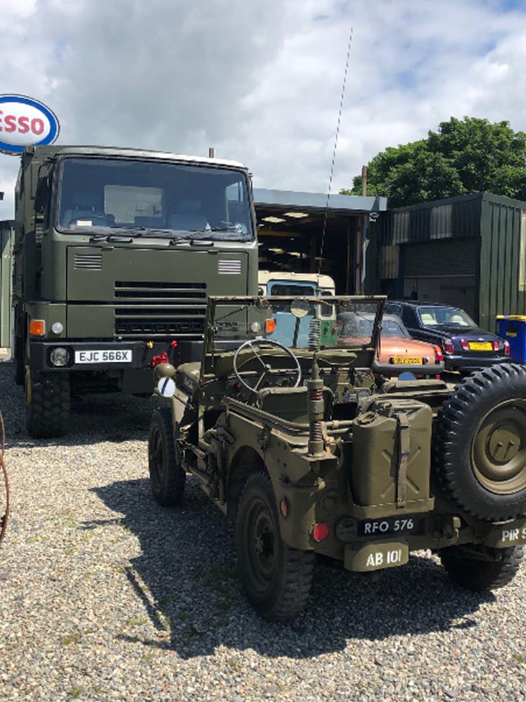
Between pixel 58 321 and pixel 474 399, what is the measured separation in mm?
4905

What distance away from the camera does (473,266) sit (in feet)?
62.1

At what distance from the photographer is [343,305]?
547cm

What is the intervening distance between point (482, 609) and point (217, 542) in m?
1.80

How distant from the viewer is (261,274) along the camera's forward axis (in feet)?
43.4

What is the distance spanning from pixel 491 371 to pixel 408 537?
3.06ft

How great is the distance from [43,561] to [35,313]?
3396 mm

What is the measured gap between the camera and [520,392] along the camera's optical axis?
362 centimetres

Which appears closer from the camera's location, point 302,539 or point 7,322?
point 302,539

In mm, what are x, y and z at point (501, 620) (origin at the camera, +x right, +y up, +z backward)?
(1283, -1446, -3969)

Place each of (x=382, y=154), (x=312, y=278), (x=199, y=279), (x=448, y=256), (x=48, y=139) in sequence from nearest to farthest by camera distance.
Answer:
1. (x=199, y=279)
2. (x=312, y=278)
3. (x=48, y=139)
4. (x=448, y=256)
5. (x=382, y=154)

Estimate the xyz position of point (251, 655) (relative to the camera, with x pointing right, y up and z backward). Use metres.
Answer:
(-0.05, -1.44, -3.56)

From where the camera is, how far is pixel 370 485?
11.4 feet

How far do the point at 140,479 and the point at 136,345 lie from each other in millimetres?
1571

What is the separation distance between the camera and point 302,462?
11.2 ft

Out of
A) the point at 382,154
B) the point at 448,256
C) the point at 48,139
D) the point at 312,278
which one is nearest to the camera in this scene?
the point at 312,278

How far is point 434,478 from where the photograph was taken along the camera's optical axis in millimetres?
3650

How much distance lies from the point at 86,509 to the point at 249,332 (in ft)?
6.07

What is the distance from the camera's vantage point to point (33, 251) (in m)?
7.94

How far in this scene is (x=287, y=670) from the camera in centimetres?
343

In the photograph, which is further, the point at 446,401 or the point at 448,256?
the point at 448,256

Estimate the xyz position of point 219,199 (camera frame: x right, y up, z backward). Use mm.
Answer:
(-473, 1655, -7961)

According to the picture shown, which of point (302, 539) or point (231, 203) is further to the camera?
point (231, 203)
